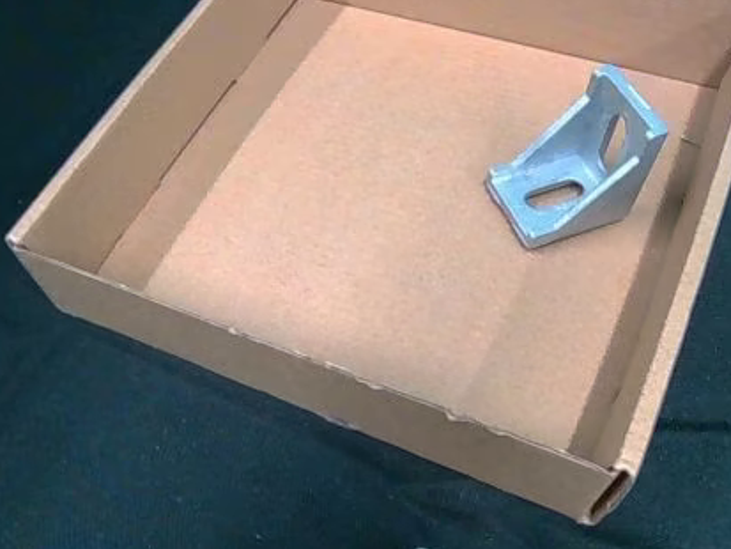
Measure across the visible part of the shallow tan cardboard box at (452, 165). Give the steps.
Physical size ≈ 20.1 cm
Endpoints: (163, 47), (703, 268)
Size in pixels = √((703 − 163)² + (268 − 47)²) = 583 px
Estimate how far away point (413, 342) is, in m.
0.236
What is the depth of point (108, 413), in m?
0.236
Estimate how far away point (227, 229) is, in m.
0.268
